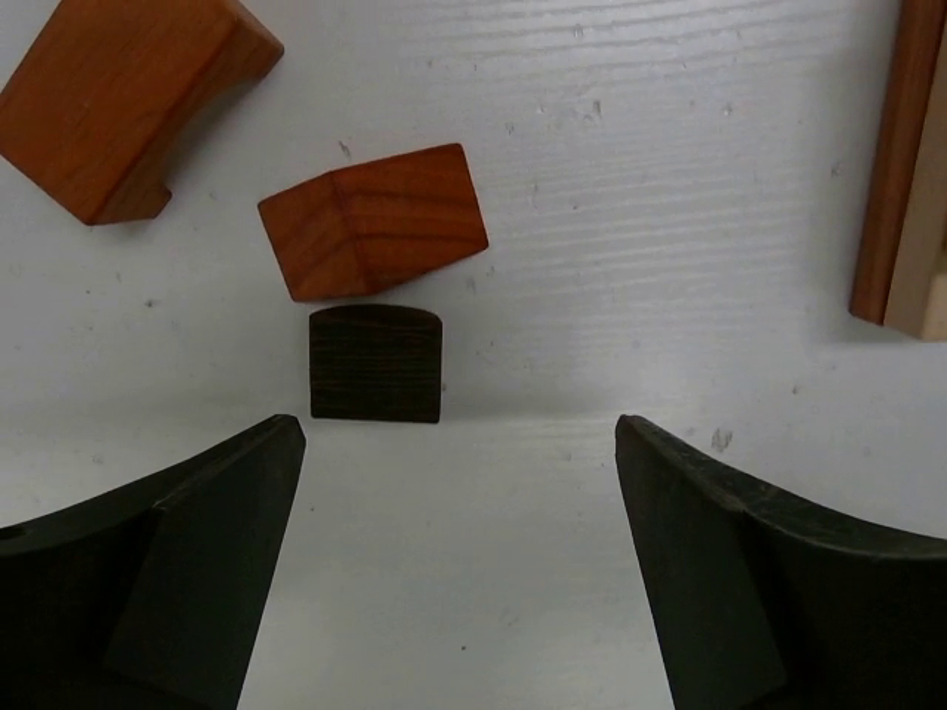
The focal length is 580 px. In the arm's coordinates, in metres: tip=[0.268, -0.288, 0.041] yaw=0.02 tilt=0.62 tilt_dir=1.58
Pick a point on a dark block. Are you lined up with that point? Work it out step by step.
Dark block: at (373, 354)
Where the gripper would land if lowered straight down: (457, 393)
Gap right in the image: about -0.022 m
Gap up in the image: about 0.017 m
Image right, in the arm's axes = (cos(yaw), sin(yaw)) = (cos(0.02), sin(0.02)) = (1.000, 0.020)
Image up, in the arm's axes = (-sin(yaw), cos(yaw)) = (-0.020, 1.000)
Move = gap right * image right + gap up * image up = -0.022 * (1.000, 0.020) + 0.017 * (-0.020, 1.000) = (-0.022, 0.017) m
Goal = tip + move = (0.268, -0.288) + (-0.022, 0.017) = (0.246, -0.271) m
Length of the move = sqrt((-0.022)^2 + 0.017^2) = 0.028 m
Lined up (within 0.02 m)? 0.028 >= 0.02, so no
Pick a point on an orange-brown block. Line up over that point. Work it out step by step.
Orange-brown block: at (360, 230)
Where the gripper would land if lowered straight down: (457, 393)
Gap right in the image: about -0.021 m
Gap up in the image: about 0.049 m
Image right, in the arm's axes = (cos(yaw), sin(yaw)) = (cos(0.02), sin(0.02)) = (1.000, 0.020)
Image up, in the arm's axes = (-sin(yaw), cos(yaw)) = (-0.020, 1.000)
Move = gap right * image right + gap up * image up = -0.021 * (1.000, 0.020) + 0.049 * (-0.020, 1.000) = (-0.022, 0.049) m
Goal = tip + move = (0.268, -0.288) + (-0.022, 0.049) = (0.246, -0.239) m
Length of the move = sqrt((-0.022)^2 + 0.049^2) = 0.054 m
Lined up already (within 0.02 m)? 0.054 >= 0.02, so no
